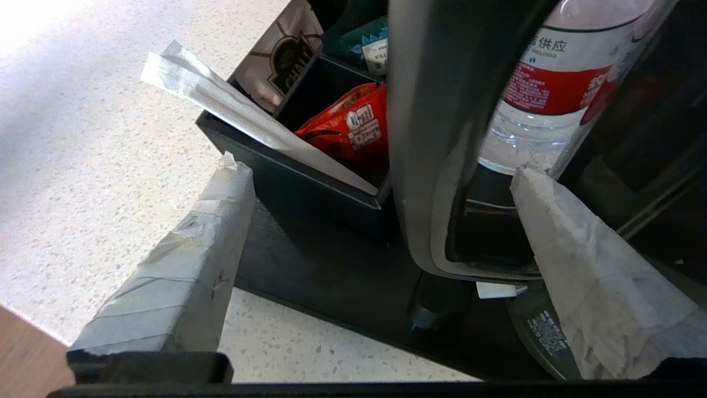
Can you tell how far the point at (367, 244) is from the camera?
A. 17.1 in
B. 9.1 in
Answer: B.
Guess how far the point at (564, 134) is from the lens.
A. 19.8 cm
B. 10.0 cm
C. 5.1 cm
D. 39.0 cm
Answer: A.
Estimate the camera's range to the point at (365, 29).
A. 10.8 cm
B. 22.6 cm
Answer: B.
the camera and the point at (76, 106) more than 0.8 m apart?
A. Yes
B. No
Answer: B.
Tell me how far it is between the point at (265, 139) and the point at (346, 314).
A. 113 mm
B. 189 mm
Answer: A.
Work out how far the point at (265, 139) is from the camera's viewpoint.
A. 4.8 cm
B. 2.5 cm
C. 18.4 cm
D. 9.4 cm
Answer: C.
